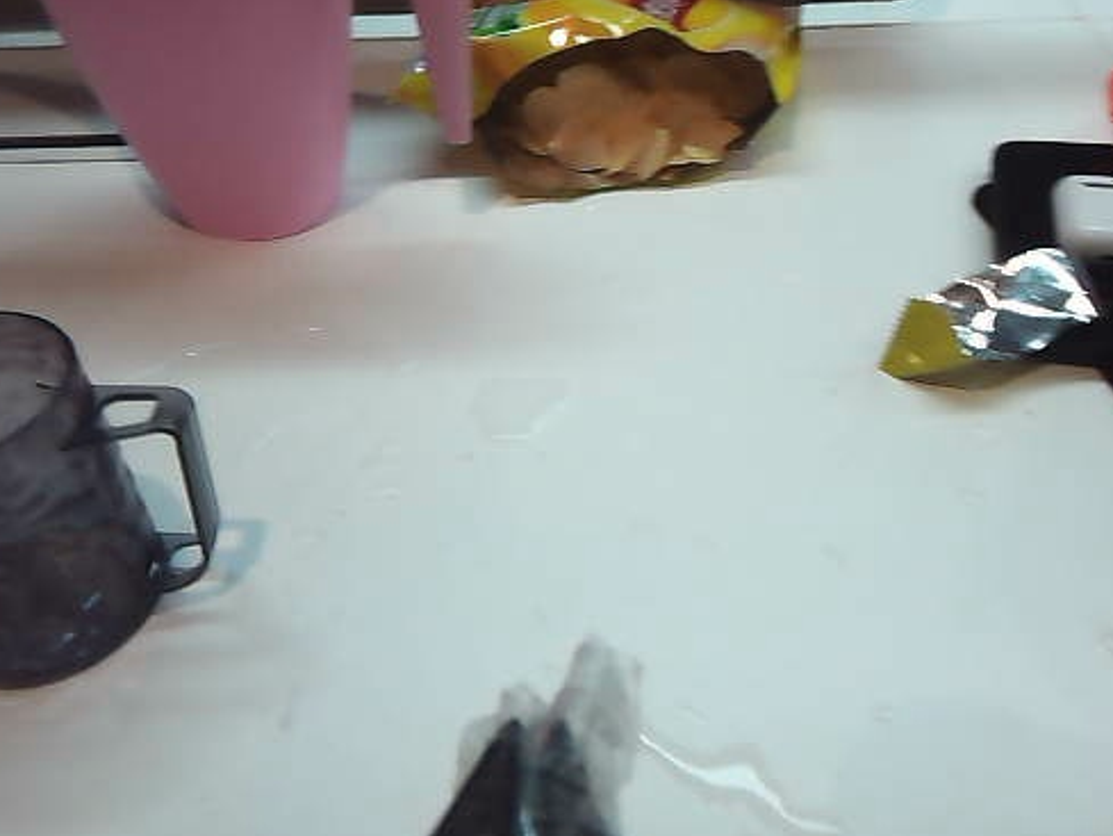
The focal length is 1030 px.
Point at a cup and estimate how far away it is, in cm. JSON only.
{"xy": [30, 556], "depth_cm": 31.6}
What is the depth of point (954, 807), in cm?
29.8
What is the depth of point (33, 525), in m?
0.31
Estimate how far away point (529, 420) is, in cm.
42.6
